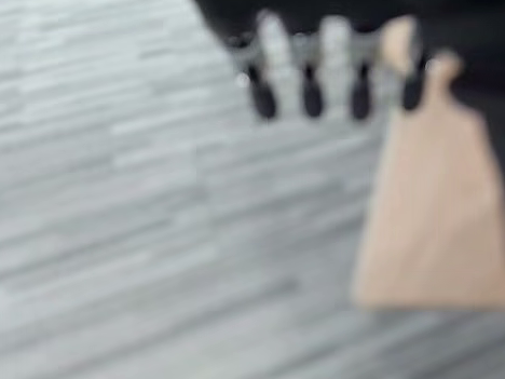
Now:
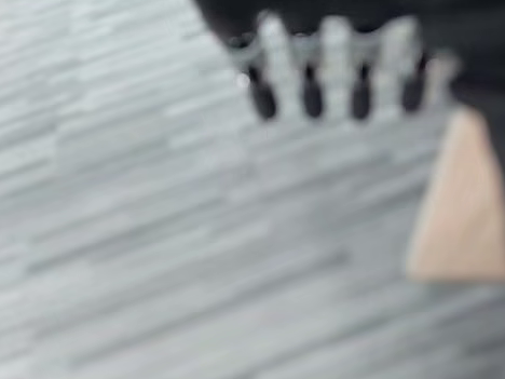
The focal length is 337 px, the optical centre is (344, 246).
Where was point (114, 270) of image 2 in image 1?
[40, 296]
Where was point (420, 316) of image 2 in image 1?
[365, 346]
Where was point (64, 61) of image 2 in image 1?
[7, 70]
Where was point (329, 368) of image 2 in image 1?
out of view
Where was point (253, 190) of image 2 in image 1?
[200, 213]
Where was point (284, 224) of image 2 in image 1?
[231, 249]
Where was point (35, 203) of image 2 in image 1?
out of view
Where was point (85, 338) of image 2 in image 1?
[0, 372]
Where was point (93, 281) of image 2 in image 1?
[14, 308]
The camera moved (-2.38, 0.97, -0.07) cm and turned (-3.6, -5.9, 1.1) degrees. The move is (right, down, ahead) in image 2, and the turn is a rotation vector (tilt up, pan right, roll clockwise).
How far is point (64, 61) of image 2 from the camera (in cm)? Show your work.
In image 1: (7, 70)
Lens distortion: small
Corrected for the turn = (7, 70) rotated by (3.6, 5.9, -1.1) degrees = (58, 66)
Parallax in x = 58 - 64 = -6 px, too small to triangulate
Depth ≈ 82.1 cm
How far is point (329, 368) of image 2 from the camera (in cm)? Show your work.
In image 1: out of view, so can't triangulate
Depth ≈ 41.9 cm
